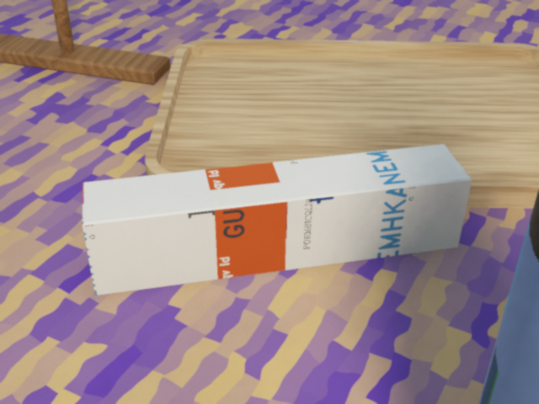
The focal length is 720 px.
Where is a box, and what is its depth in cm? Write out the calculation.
Location: (271, 216)
Edge pixels: (85, 239), (469, 191)
Span in the image = √((469 − 85)² + (239 − 191)²) = 387 px
Physical span ≈ 19.3 cm
Depth = focal length × physical span ÷ span in the image = 720 × 19.3 ÷ 387 = 35.9 cm
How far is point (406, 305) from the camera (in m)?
0.36
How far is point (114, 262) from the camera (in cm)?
35.0
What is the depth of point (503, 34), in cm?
62.7
